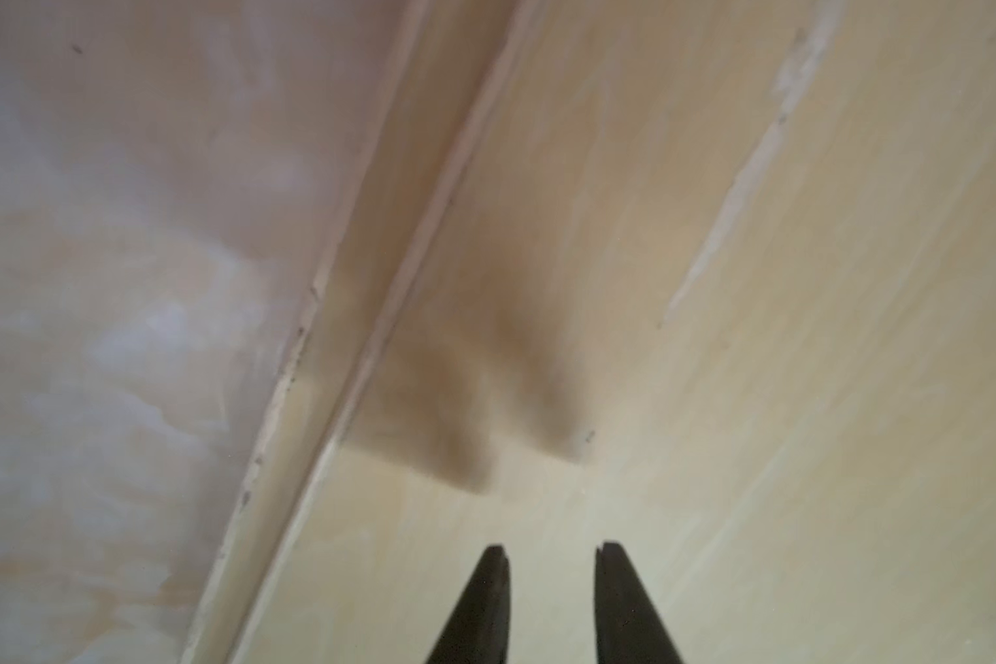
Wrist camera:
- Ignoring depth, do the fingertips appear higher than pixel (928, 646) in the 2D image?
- yes
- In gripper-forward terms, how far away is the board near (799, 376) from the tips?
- 2.9 centimeters
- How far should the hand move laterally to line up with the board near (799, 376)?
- 6.2 centimeters right
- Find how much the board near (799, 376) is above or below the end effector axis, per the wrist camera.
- 2.7 centimeters up
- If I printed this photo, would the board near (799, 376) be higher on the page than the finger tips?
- yes
